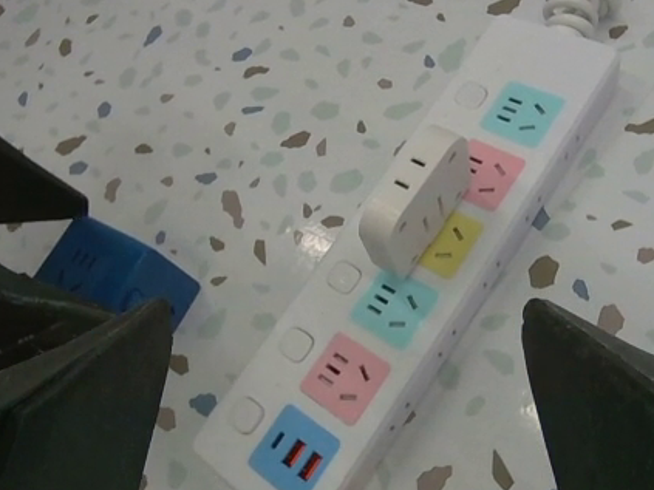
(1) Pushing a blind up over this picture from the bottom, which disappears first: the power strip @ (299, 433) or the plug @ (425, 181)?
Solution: The power strip
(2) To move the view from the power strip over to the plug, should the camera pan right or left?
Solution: Right
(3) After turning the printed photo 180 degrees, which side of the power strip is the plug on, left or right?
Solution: Left
